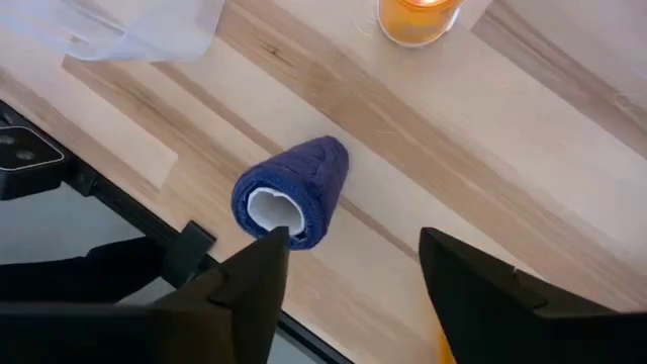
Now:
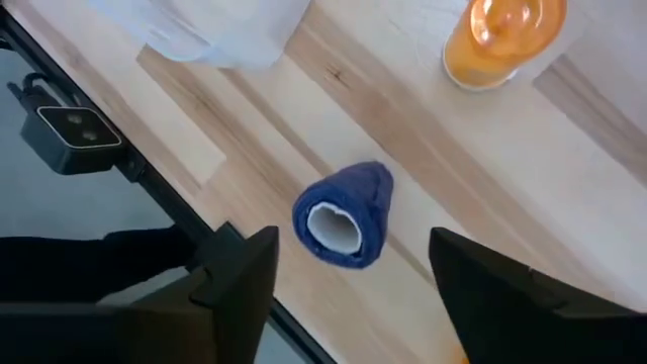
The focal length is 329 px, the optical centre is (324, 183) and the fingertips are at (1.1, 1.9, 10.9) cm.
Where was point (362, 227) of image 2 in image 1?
[303, 207]
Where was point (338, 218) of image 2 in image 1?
[277, 201]
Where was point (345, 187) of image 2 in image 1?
[280, 168]
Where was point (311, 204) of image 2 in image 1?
[248, 190]
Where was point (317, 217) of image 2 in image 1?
[257, 203]
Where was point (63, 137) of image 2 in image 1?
out of view
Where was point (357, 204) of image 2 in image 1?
[294, 184]
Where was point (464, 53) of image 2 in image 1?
[398, 10]
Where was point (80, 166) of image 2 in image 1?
[22, 188]
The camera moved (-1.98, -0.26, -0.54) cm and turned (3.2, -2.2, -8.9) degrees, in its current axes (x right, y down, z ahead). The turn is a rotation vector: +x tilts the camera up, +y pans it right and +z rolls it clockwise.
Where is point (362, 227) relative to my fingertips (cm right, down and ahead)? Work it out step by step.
Same point in image 1: (303, 207)
Lens distortion: small
With the camera's turn undone = (303, 207) rotated by (-3.2, 2.2, 8.9) degrees = (311, 223)
Disparity in x = 311 - 362 = -51 px
Pixels from centre = 311 - 324 = -13 px
Depth = (focal length × move right - pixels from centre × move ahead) / disparity = (329 × (-1.98) - (-13) × (-0.54)) / (-51) = (-651.42 - 7.02) / (-51) = -658.44 / (-51) = 12.9 cm
Right of the camera = (x - centre x) × depth / focal length = (362 - 324) × 12.9 / 329 = 1.5 cm
Down from the camera = (y - centre y) × depth / focal length = (227 - 183) × 12.9 / 329 = 1.7 cm
From the fingertips = (right, down, depth) - fingertips = (1.5, 1.7, 12.9) - (1.1, 1.9, 10.9) = (0.4, -0.2, 2.0) cm
Between the fingers? no
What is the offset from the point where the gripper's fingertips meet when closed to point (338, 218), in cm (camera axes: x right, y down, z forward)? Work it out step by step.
Same point in image 1: (277, 201)
Lens distortion: small
With the camera's turn undone = (277, 201) rotated by (-3.2, 2.2, 8.9) degrees = (286, 213)
Disparity in x = 286 - 338 = -52 px
Pixels from centre = 286 - 324 = -38 px
Depth = (focal length × move right - pixels from centre × move ahead) / disparity = (329 × (-1.98) - (-38) × (-0.54)) / (-52) = (-651.42 - 20.52) / (-52) = -671.94 / (-52) = 12.9 cm
Right of the camera = (x - centre x) × depth / focal length = (338 - 324) × 12.9 / 329 = 0.5 cm
Down from the camera = (y - centre y) × depth / focal length = (218 - 183) × 12.9 / 329 = 1.4 cm
From the fingertips = (right, down, depth) - fingertips = (0.5, 1.4, 12.9) - (1.1, 1.9, 10.9) = (-0.6, -0.5, 2.0) cm
Between the fingers? no
